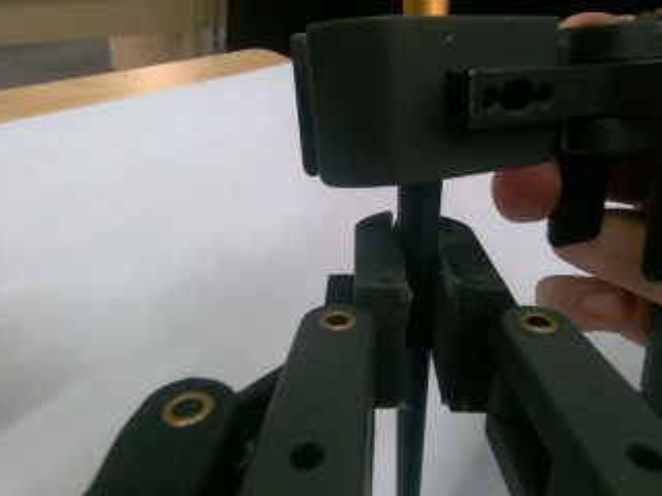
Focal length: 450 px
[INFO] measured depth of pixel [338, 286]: 94 mm
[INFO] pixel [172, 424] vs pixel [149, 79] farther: Pixel [149, 79]
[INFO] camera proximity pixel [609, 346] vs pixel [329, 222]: Pixel [609, 346]
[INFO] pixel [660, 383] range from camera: 125 mm
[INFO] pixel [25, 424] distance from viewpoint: 170 mm
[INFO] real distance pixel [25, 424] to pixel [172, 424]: 151 mm
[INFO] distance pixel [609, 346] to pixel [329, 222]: 183 mm
